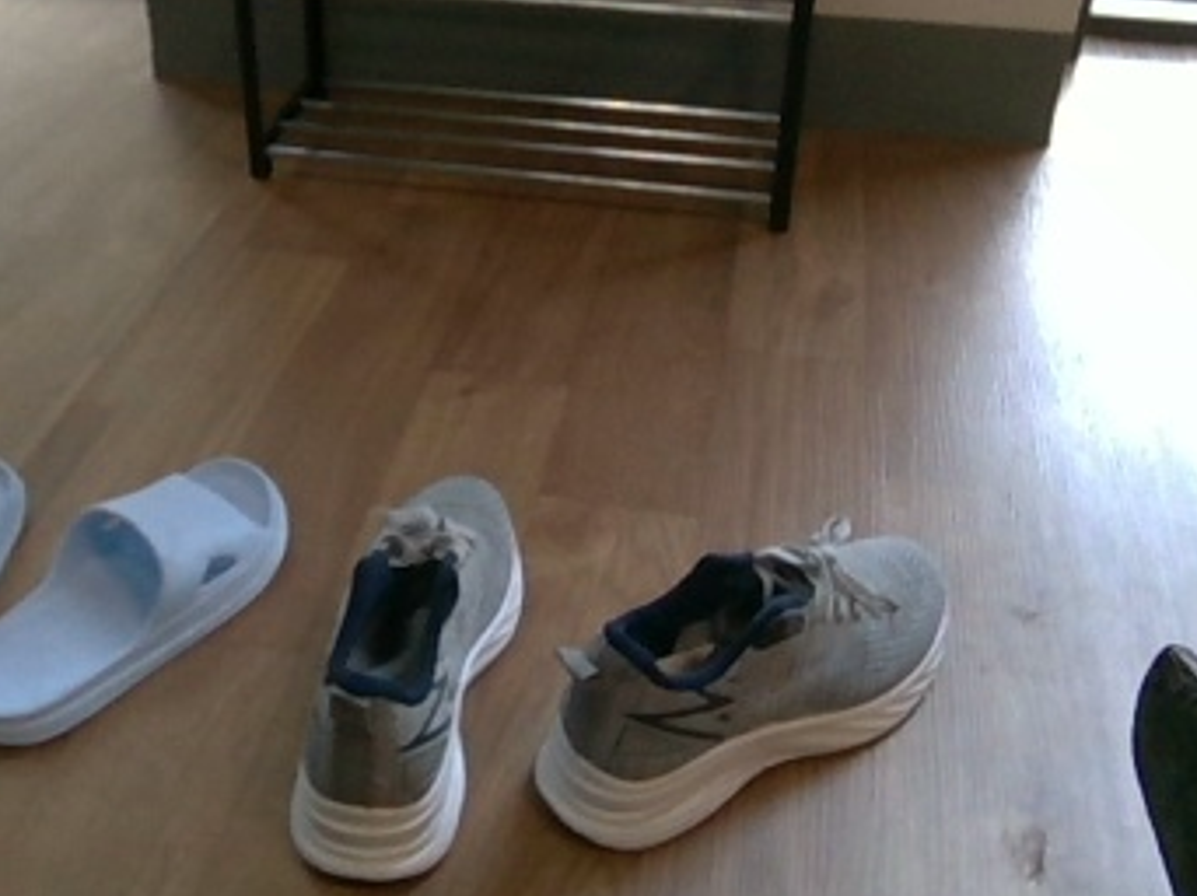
- Where along the depth axis is the grey sneaker seen at column 782, row 652, counting from the camera in cm?
- The grey sneaker seen at column 782, row 652 sits about 70.7 cm away.
- How much is the width of the grey sneaker seen at column 782, row 652 in cm?
- Somewhere near 10.7 cm.
- How far is the rack from me, looking through this camera in cm?
- It's 139.9 cm away.
